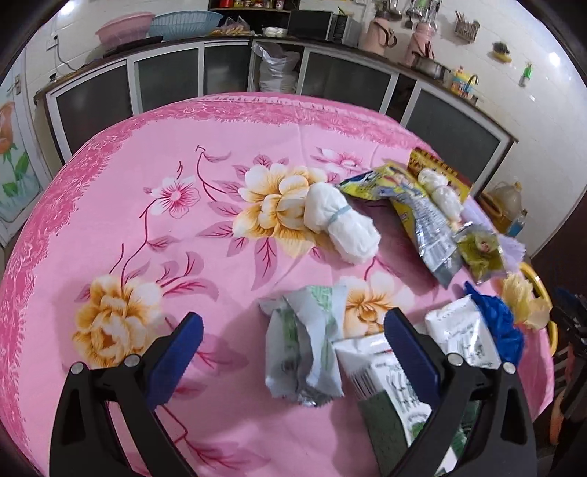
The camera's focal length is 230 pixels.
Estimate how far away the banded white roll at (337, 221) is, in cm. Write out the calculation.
Real span: about 8.3 cm
Endpoints: (306, 193), (374, 255)
Apparent span = sqrt((374 - 306)^2 + (255 - 193)^2) = 92 px
Depth = focal length * real span / apparent span = 230 * 8.3 / 92 = 20.8 cm
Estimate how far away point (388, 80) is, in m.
0.922
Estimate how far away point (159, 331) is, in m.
0.134
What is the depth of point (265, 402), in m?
0.122
